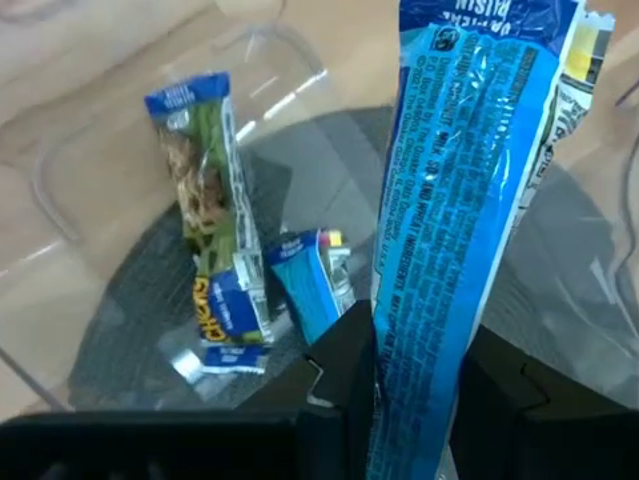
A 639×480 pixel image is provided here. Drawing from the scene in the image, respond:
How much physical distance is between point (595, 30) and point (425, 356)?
0.067m

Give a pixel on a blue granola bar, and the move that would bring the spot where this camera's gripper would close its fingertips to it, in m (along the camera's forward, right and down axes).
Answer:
(466, 200), offset (-0.037, 0.004, -0.027)

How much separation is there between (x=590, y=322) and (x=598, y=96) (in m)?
0.156

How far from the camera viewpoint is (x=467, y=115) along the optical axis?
0.231 ft

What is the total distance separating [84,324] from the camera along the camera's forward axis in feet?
0.663

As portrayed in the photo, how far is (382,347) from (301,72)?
0.179 metres

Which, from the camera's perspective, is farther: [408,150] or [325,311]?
[325,311]

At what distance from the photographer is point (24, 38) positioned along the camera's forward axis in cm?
19.3

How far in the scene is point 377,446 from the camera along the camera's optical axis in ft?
0.277

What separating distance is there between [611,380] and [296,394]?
1.069 feet

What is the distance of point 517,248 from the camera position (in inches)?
10.27

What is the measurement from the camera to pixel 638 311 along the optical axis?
29.6 cm

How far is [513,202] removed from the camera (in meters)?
0.068

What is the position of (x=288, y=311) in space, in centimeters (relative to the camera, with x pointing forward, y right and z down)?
(20.7, -1.4, 3.4)

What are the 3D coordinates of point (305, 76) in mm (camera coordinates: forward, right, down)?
(224, -7, -84)

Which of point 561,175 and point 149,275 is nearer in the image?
point 149,275

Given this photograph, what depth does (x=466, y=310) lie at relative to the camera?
0.071 meters

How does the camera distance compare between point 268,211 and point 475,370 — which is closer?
point 475,370
